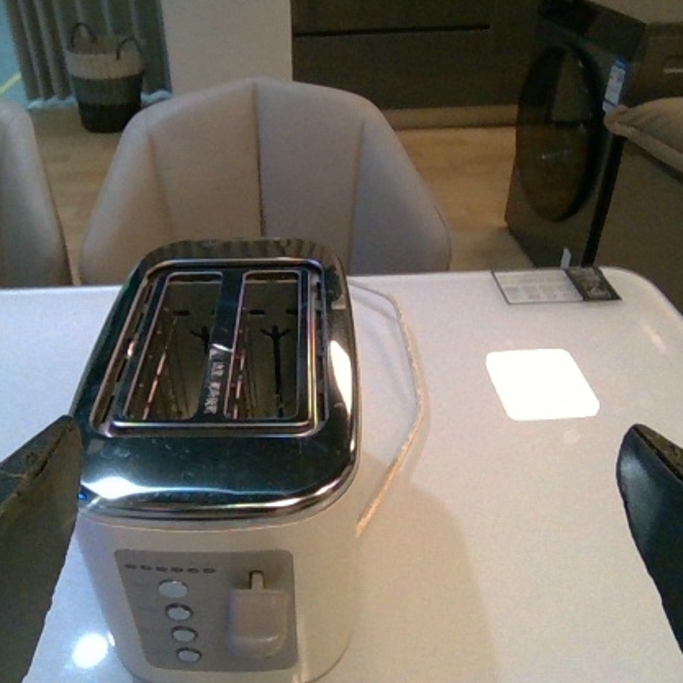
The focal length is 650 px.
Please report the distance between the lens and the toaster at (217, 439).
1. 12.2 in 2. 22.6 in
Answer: 1
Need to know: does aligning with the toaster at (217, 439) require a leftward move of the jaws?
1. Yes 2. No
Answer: 1
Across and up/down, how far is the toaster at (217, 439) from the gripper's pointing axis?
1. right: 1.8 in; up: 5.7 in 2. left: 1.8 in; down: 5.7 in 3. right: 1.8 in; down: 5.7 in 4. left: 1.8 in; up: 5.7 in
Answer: 2
